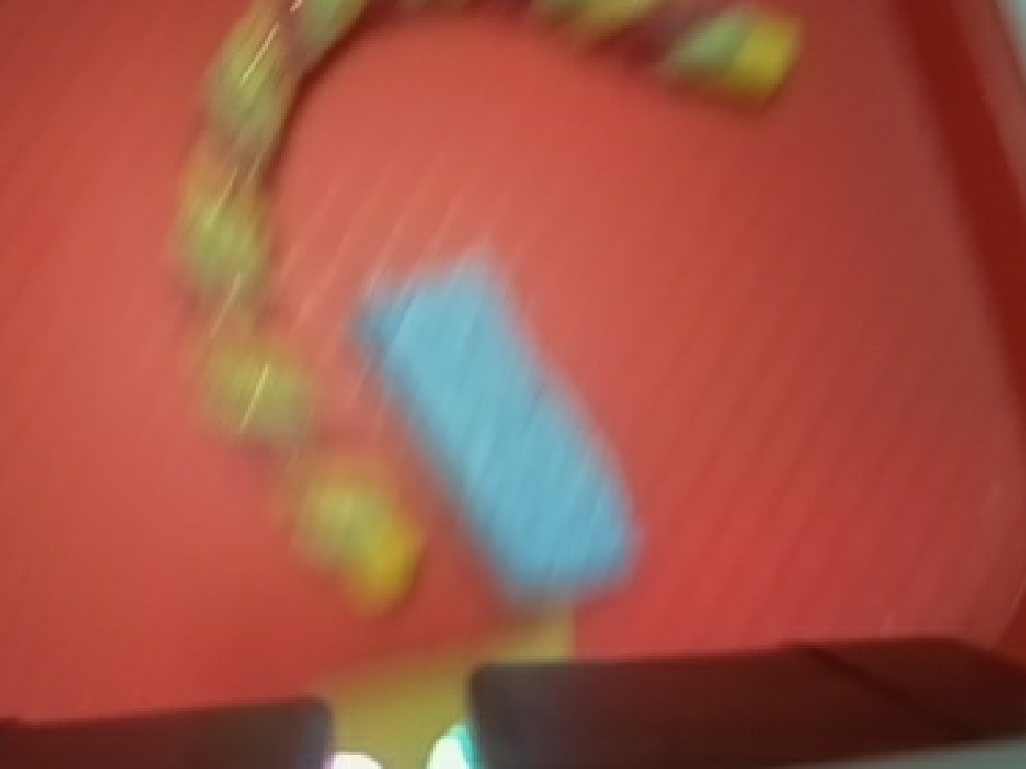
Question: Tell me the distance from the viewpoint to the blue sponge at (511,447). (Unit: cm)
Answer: Approx. 18.3 centimeters

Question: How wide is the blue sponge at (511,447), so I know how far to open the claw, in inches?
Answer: Approx. 1.2 inches

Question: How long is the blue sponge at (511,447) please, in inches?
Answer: Approx. 2.9 inches

